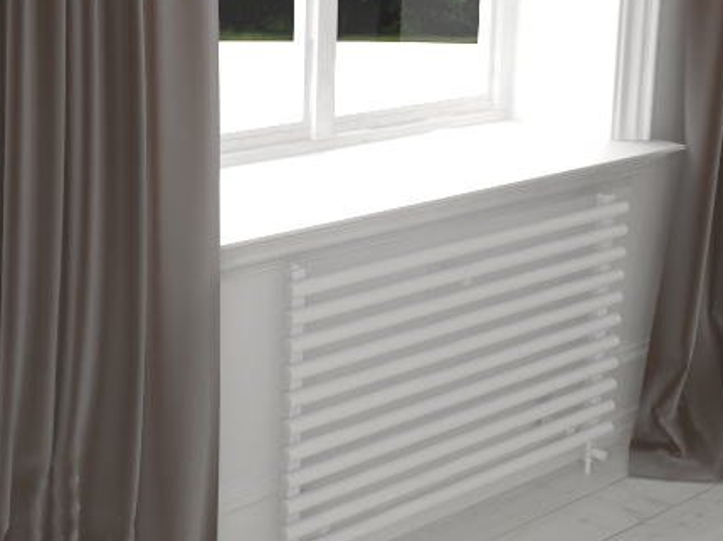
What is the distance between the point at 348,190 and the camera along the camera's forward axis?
8.75 ft

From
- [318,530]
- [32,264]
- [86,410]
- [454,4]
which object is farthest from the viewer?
[454,4]

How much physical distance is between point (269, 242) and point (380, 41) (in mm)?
793

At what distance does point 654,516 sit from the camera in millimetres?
2992

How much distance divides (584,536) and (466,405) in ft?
1.10

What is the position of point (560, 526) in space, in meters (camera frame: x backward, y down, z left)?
(-2.94, 0.49, -0.39)

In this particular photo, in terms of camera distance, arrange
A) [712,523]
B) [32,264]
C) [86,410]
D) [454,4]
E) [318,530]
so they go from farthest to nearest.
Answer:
[454,4]
[712,523]
[318,530]
[86,410]
[32,264]

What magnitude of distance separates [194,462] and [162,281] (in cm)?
30

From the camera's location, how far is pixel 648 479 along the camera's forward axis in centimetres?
315

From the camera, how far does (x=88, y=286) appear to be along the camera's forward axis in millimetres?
2099

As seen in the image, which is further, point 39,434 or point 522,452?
point 522,452

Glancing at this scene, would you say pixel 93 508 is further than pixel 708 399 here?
No

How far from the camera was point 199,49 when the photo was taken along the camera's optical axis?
2138mm

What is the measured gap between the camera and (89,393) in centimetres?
219

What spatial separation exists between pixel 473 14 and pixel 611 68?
34cm

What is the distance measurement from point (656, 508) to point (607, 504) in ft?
0.32

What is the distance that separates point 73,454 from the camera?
2.18 m

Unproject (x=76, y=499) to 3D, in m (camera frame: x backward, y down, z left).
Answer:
(-2.20, 0.33, 0.41)

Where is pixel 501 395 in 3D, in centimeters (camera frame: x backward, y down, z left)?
(-288, 24, -27)

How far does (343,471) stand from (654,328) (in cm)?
85

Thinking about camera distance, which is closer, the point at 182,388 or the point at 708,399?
the point at 182,388

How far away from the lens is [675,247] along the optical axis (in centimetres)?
318

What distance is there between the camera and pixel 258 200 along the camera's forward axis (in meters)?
2.58
